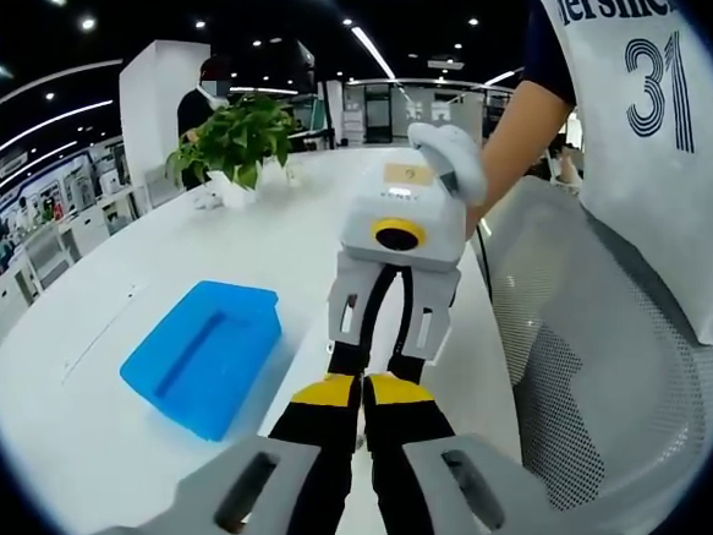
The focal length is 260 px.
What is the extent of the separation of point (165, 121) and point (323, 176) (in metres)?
2.67

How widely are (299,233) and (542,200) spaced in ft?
1.44

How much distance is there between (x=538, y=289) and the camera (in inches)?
10.62

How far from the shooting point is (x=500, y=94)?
13.917 feet

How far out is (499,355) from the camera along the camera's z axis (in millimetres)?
229

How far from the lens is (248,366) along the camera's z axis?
21.7 cm

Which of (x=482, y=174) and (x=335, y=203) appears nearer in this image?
(x=482, y=174)

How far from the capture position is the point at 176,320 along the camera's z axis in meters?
0.24

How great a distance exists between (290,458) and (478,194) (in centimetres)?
14.2

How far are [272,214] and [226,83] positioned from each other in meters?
1.38

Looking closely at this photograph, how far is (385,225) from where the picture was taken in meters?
0.12

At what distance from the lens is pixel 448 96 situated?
4.75 m

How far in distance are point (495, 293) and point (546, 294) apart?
8.0 cm

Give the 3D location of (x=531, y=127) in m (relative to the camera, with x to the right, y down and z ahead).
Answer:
(0.181, -0.142, 0.192)

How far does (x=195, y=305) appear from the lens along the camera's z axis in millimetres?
271

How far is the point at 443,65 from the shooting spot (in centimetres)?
404.2

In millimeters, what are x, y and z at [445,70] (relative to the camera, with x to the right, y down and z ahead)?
(1996, -4386, 4272)

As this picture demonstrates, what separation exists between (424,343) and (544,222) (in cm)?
27.1

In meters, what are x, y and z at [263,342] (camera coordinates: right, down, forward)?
(-0.094, 0.076, 0.243)

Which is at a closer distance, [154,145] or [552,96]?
[552,96]

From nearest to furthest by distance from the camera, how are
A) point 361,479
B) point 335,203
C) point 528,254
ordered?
point 361,479, point 528,254, point 335,203

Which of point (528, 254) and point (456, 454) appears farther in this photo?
point (528, 254)

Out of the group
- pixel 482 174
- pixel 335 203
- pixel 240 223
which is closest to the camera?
pixel 482 174
